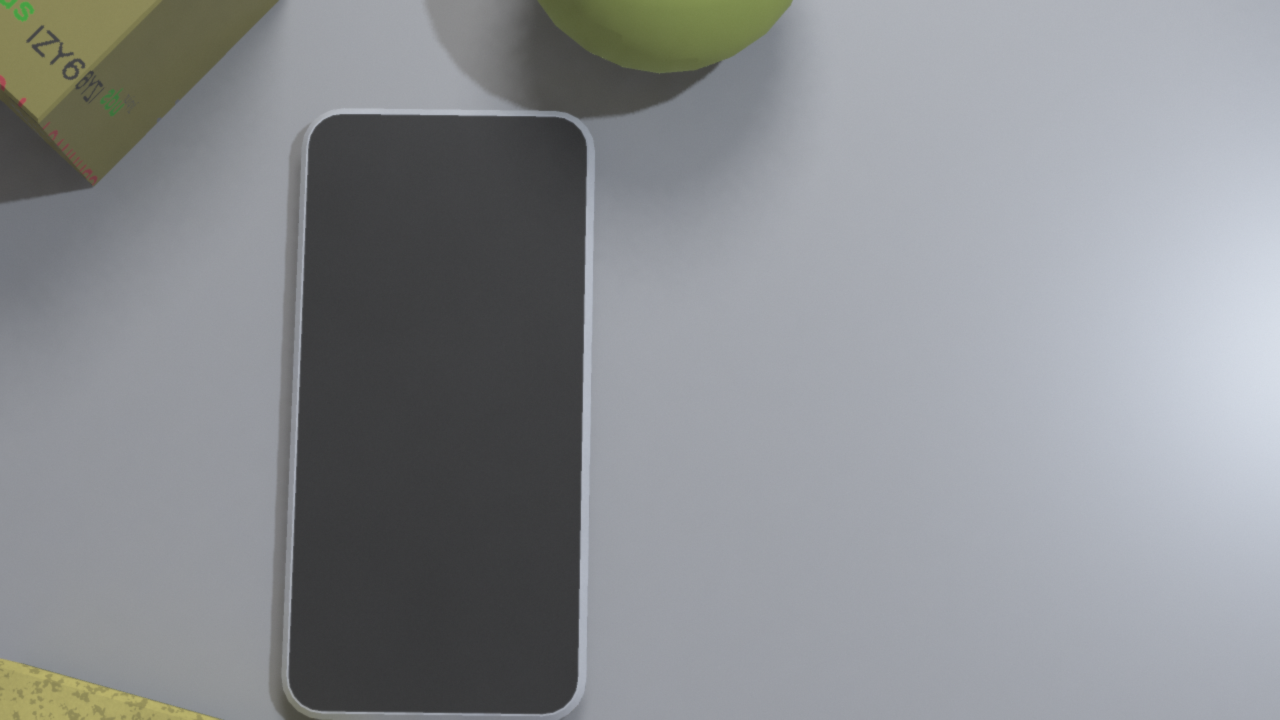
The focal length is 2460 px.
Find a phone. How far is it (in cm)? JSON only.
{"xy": [441, 417], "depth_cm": 63.5}
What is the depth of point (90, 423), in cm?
64.3
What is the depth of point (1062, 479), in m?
0.641
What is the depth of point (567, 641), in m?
0.625
